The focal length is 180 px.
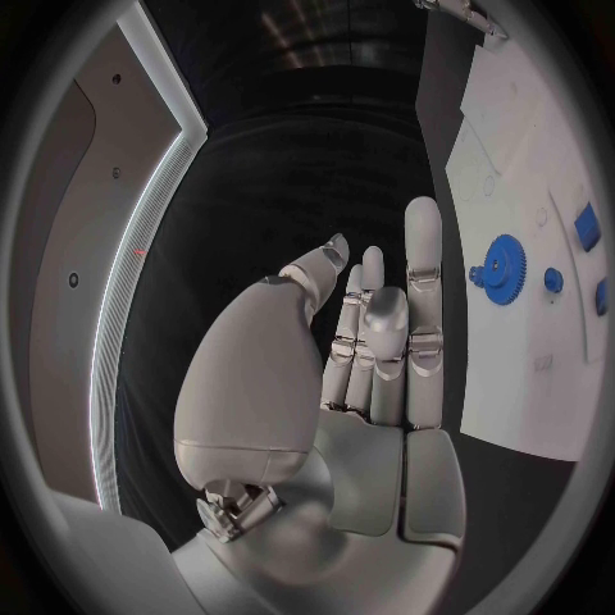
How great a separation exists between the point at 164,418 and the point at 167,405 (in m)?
0.062

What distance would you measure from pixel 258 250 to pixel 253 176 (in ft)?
1.409

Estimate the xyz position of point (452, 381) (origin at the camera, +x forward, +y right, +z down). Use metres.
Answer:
(0.211, 0.223, 0.091)

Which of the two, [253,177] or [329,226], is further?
[253,177]

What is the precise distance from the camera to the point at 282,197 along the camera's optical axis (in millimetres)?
752

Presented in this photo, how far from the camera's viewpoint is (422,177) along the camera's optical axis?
635mm

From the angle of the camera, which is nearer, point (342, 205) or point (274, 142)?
point (342, 205)

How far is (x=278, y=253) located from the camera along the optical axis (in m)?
0.683

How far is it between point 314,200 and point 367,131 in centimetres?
52.4

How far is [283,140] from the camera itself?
2.854ft

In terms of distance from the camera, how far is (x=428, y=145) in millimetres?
360

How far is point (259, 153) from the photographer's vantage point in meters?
0.886

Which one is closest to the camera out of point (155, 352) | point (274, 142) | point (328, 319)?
point (328, 319)

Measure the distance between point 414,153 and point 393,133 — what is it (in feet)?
0.547

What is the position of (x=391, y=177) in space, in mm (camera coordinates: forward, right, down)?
(665, 370, -482)

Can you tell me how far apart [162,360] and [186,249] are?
1.671 feet

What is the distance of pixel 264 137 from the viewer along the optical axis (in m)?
0.922

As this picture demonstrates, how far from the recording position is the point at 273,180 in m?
0.795

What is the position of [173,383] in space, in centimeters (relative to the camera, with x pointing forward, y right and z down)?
(64.9, -65.1, 28.5)

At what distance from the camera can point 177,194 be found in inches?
40.48

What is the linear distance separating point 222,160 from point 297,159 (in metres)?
0.614

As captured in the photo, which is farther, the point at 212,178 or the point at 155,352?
the point at 212,178

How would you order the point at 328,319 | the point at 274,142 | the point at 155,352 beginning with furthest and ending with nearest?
the point at 274,142 → the point at 155,352 → the point at 328,319
